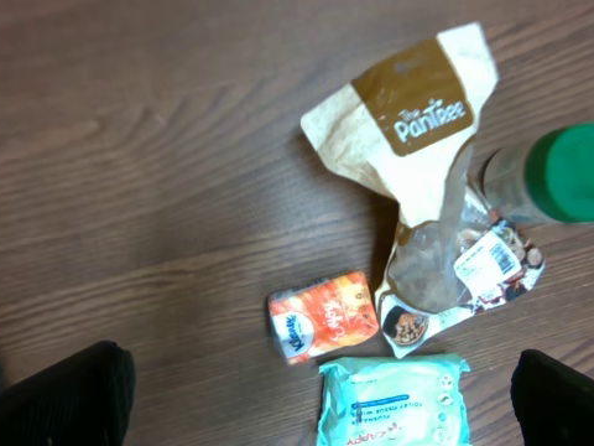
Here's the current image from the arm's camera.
closest to lens, the tan Pantree pouch seen at column 410, row 118 or the white barcode label seen at column 490, row 258: the tan Pantree pouch
the point at column 488, row 186 depth estimate: 32.2 centimetres
lens-to-orange packet seen at column 321, row 317 distance: 30.1 centimetres
the teal wipes pack seen at column 394, row 403 observed depth: 30.5 centimetres
the point at column 110, row 317 depth (from camera): 31.9 centimetres
the point at column 470, row 387 z distance from camera: 33.1 centimetres
Euclidean distance the tan Pantree pouch seen at column 410, row 118 to the white barcode label seen at column 490, row 258: 13.2 centimetres
straight-line distance the point at column 512, row 143 to the orange packet seen at column 321, row 317: 22.1 centimetres
